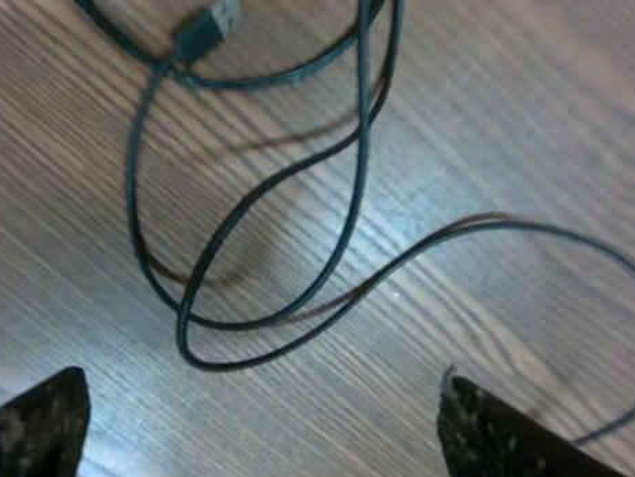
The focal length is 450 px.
How far away from the viewer does the surface at [193, 290] sit? No need to be exact. 20 centimeters.
Straight-line distance, the surface at [72, 177] to the surface at [193, 290]? No need to be exact. 7 centimeters.
How far away does the surface at [72, 177] sit from the point where this was shot? No need to be exact. 18 centimeters.
how much further is the surface at [590, 250] than the surface at [97, 364] from the cam
No need to be exact. 4 centimeters.
How far is the surface at [227, 324] from where the picture was taken? No need to be exact. 20 centimeters.
Can you tell how far the surface at [587, 290] is from the camera? No need to be exact. 24 centimeters.
Depth estimate for the surface at [592, 239], please. No need to be exact. 23 centimeters.
